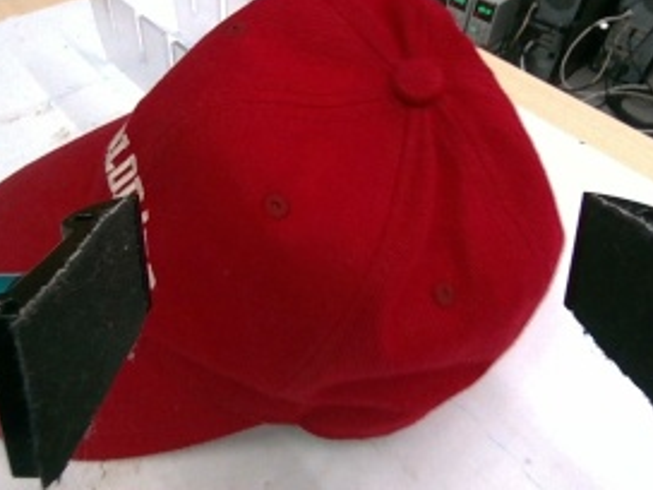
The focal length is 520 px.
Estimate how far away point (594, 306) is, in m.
0.097
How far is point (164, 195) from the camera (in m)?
0.168
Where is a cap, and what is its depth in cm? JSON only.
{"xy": [322, 190], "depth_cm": 15.5}
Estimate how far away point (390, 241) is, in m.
0.155
